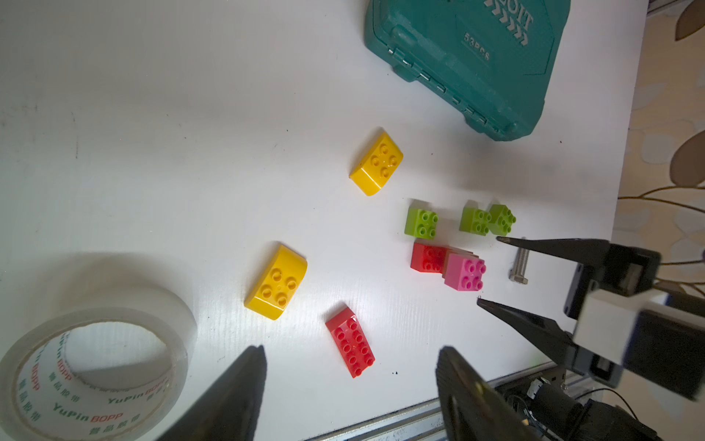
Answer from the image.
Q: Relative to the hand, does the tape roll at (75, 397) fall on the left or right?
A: left
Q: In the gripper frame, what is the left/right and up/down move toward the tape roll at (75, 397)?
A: 20 cm to the left, 10 cm down
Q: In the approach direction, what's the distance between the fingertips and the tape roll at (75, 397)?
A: 4 cm
